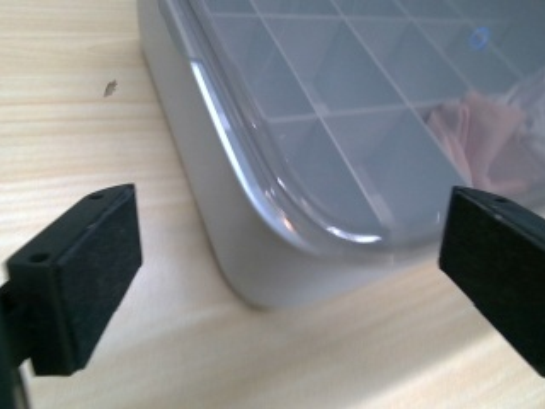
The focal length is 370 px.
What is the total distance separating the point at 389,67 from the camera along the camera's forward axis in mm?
292

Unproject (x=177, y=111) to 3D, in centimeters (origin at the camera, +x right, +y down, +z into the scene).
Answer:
(-4.8, -4.7, 18.6)

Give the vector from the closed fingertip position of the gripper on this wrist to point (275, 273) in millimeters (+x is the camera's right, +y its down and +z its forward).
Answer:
(-7, 25, 33)

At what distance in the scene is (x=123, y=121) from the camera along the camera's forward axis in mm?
220

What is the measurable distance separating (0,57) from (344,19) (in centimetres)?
21.7

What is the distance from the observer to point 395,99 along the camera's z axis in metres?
0.211

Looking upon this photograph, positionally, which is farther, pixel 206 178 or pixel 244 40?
pixel 244 40

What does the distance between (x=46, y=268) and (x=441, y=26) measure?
12.40 inches

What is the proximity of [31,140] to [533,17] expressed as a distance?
1.243 feet

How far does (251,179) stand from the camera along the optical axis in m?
0.115

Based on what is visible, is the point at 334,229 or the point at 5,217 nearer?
the point at 334,229

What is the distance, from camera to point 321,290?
0.570ft

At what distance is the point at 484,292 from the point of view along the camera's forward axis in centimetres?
8.4

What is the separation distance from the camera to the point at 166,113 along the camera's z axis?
21.8cm

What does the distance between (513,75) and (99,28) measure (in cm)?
30.3

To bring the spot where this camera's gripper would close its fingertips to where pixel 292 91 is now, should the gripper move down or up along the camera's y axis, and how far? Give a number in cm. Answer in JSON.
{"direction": "up", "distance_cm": 6.1}

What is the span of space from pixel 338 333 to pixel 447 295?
0.248 ft

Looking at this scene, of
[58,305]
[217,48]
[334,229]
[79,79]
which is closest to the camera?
[58,305]

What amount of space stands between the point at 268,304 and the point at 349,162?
111mm

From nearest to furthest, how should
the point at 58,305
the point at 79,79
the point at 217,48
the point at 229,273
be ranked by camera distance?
the point at 58,305 < the point at 217,48 < the point at 229,273 < the point at 79,79

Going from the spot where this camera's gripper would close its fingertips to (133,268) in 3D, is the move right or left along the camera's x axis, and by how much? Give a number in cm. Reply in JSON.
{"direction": "left", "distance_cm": 4.4}

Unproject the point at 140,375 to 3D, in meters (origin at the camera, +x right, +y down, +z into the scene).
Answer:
(-0.055, 0.071, 0.152)

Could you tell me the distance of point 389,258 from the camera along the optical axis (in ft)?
0.401

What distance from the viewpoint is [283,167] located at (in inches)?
4.64

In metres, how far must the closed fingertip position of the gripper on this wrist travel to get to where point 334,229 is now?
0.013

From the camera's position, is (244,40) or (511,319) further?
(244,40)

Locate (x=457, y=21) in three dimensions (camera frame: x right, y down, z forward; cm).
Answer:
(14.5, -14.4, 29.2)
